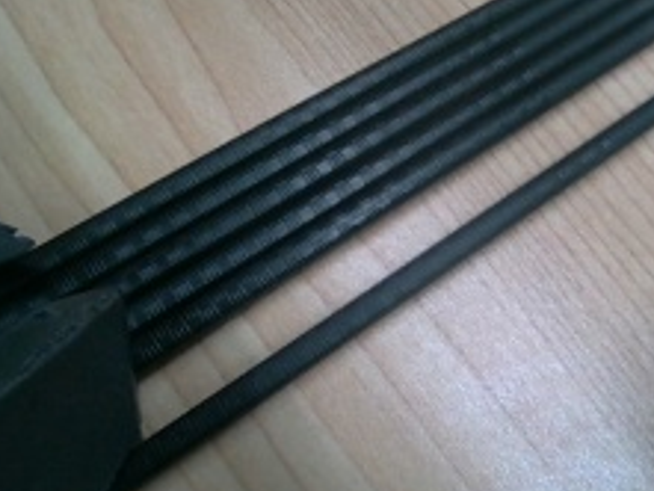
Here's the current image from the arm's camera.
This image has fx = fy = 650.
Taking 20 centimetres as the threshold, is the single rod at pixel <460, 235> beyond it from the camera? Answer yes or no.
no
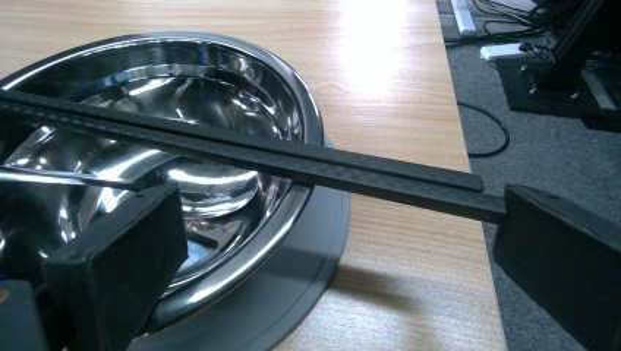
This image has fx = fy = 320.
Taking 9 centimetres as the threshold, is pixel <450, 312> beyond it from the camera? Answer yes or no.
yes
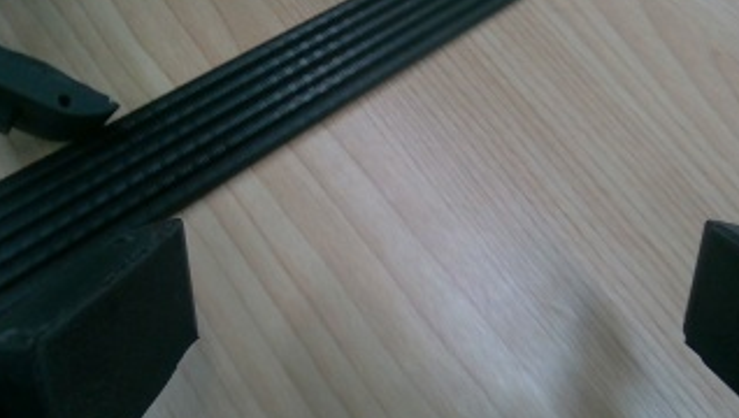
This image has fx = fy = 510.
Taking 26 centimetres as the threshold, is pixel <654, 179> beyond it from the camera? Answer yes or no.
no
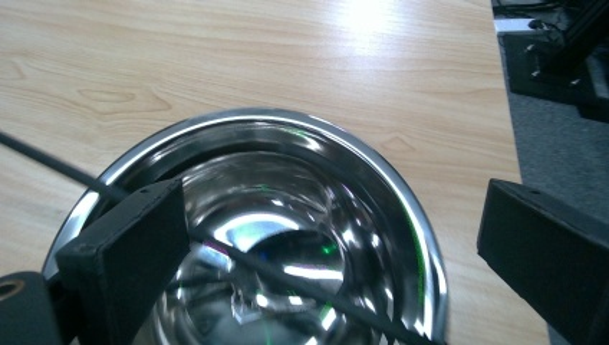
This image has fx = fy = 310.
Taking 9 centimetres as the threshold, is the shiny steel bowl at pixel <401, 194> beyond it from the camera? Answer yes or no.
yes
